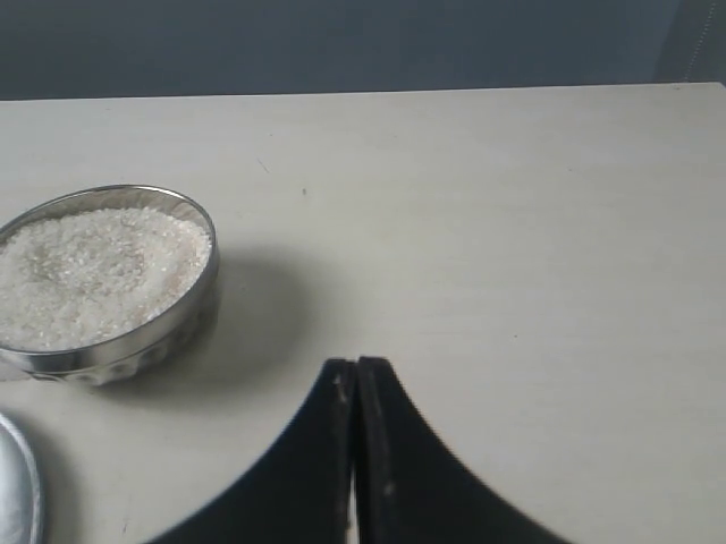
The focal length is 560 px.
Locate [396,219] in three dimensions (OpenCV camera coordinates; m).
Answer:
(0.028, -0.024, 0.444)

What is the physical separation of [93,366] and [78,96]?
674 mm

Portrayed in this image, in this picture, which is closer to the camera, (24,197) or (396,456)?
(396,456)

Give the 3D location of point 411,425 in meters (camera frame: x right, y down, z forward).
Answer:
(0.008, 0.028, 0.088)

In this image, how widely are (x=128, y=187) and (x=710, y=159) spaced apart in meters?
0.48

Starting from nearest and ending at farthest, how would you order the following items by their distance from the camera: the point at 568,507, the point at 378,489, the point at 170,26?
the point at 378,489 → the point at 568,507 → the point at 170,26

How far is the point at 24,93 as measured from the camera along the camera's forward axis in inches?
32.16

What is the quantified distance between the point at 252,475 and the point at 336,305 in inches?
11.94

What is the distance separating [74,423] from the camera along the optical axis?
31.5 centimetres

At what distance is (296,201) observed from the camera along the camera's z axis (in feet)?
1.52

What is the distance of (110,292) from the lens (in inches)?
12.56

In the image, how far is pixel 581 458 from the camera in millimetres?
295

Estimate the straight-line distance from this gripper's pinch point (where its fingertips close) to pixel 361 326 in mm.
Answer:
244

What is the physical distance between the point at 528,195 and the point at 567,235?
54 mm

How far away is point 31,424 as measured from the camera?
31.5cm

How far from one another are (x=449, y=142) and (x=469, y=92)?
0.10 metres

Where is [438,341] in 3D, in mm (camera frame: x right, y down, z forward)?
(49, 59, 353)

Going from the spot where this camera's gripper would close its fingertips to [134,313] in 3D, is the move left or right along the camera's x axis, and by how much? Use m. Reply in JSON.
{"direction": "left", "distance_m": 0.119}

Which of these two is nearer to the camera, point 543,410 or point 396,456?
point 396,456

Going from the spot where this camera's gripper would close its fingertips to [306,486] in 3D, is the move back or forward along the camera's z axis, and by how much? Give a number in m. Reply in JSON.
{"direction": "back", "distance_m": 0.050}

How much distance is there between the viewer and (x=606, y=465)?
0.960ft

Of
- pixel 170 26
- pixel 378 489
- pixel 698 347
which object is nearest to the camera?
pixel 378 489

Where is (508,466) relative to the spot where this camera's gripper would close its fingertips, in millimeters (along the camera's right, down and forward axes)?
(77, 81, 172)

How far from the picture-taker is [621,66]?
0.90 m

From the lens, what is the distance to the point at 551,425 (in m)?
0.31

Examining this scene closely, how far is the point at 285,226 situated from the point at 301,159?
9.4cm

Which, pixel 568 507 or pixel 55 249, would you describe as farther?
pixel 55 249
